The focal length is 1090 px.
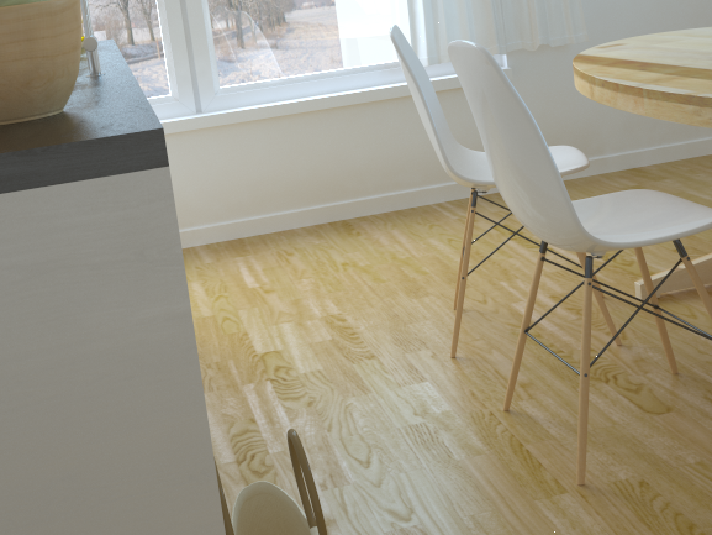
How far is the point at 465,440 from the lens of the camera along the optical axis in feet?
8.34

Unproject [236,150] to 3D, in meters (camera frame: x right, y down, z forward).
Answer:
(-0.50, -0.49, 4.56)

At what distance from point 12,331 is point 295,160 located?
11.7 ft

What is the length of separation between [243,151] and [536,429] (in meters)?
2.36

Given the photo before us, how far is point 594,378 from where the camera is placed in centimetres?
278

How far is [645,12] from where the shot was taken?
15.9 ft

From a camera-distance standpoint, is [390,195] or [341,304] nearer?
[341,304]

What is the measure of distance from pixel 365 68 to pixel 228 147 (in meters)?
0.70

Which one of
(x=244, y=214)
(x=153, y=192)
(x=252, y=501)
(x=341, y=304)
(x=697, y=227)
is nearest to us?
(x=153, y=192)

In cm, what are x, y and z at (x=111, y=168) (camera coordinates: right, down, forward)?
(-25, -10, 109)

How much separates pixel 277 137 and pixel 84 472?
3.52 meters

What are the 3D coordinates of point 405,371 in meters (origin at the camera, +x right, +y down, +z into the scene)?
(0.13, 0.27, 2.98)

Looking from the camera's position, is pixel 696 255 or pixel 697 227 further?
pixel 696 255

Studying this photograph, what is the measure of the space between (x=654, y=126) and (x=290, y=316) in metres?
2.28

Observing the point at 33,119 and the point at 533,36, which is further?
the point at 533,36

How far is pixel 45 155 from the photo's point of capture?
1069 millimetres

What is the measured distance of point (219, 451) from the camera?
8.66 feet

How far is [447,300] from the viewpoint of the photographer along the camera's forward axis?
11.5 ft

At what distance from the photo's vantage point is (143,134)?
109 cm

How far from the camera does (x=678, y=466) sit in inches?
91.0

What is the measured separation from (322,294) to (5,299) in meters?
2.65

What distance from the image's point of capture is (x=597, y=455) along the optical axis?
2398 mm

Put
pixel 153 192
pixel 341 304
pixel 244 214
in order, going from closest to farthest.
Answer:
pixel 153 192 → pixel 341 304 → pixel 244 214
